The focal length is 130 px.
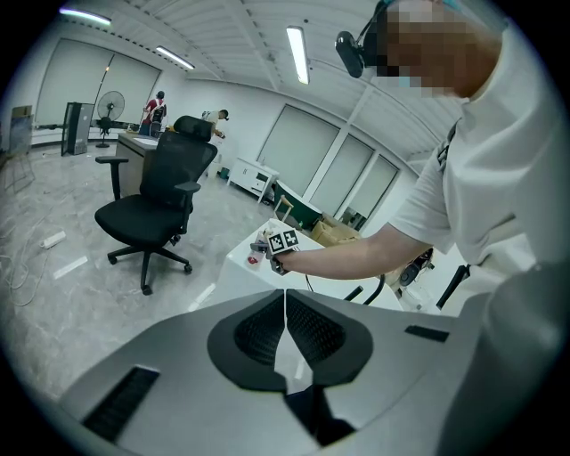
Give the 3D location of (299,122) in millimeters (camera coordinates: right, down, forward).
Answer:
(368, -2577, 2806)

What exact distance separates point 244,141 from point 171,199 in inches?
121.07

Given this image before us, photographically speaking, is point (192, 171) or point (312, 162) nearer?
point (192, 171)

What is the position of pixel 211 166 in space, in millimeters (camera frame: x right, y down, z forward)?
(-1779, -1474, 2891)

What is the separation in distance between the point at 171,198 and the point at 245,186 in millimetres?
2332

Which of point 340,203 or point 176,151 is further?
point 340,203

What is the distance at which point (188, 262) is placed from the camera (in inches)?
36.18

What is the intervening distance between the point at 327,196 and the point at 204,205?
9.030ft

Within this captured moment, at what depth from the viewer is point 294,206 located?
2.772 meters

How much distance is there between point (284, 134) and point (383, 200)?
2.983 m

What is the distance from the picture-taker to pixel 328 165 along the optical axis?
3008mm

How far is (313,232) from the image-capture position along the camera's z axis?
248.2cm

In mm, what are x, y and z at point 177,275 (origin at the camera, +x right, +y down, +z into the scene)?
(-827, 374, 851)

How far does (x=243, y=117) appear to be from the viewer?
2867 mm

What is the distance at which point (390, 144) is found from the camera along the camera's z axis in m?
2.329

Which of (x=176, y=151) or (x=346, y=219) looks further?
(x=346, y=219)

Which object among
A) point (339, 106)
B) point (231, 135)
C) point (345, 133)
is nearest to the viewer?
point (339, 106)

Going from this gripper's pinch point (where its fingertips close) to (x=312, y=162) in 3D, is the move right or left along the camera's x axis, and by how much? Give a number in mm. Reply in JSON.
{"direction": "right", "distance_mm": 667}

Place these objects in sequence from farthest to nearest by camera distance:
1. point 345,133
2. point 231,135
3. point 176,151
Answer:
point 231,135, point 345,133, point 176,151

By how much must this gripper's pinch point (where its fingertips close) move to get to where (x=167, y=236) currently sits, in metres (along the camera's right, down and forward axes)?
(-0.646, -0.004, 0.492)

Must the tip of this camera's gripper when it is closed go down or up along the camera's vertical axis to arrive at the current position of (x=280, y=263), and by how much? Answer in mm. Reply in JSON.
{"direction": "down", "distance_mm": 71}

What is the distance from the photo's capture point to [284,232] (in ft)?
1.418

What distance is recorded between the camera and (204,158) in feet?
2.878

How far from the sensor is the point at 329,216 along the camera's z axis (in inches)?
116.10

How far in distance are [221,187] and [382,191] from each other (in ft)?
12.862

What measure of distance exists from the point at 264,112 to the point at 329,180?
7.898 feet

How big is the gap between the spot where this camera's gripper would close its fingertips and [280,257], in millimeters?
340
